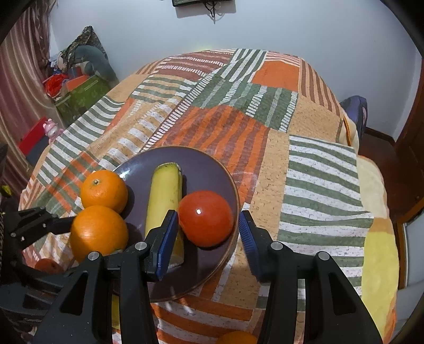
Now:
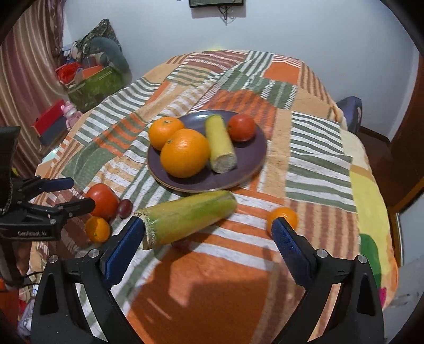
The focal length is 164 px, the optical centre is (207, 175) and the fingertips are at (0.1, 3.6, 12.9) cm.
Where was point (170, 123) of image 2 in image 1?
[99, 184]
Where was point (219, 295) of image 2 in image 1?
out of view
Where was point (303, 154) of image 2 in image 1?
[301, 228]
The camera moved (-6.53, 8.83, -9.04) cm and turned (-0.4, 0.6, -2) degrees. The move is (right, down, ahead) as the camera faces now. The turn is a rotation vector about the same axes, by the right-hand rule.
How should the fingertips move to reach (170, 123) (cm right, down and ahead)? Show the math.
Same point in image 1: (99, 184)
Lens distortion: too large to triangulate
Estimated depth ~ 24.6 cm
Right of the camera ~ -5.9 cm
Down from the camera ~ -8.3 cm
Offset = (right, down, depth) - fingertips = (-5.9, -8.3, 24.6) - (0.1, 3.6, 12.9) = (-6.0, -11.9, 11.7) cm
Between the fingers? no
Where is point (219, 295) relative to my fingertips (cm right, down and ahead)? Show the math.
Same point in image 1: out of view, so can't triangulate
Estimated depth ~ 12.4 cm
Right of the camera ~ 1.2 cm
Down from the camera ~ 11.4 cm
Offset = (right, down, depth) - fingertips = (1.2, 11.4, 12.4) - (0.1, 3.6, 12.9) = (1.1, 7.8, -0.5) cm
Between the fingers? no
